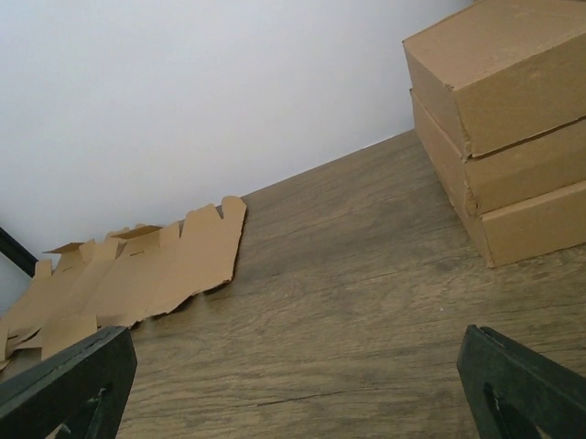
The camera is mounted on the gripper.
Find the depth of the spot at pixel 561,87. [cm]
20.5

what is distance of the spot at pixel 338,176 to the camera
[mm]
535

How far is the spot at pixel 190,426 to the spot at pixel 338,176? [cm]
36.9

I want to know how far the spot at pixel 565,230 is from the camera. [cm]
25.8

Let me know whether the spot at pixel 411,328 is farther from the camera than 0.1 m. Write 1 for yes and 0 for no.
1

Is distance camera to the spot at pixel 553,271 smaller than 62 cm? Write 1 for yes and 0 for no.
1

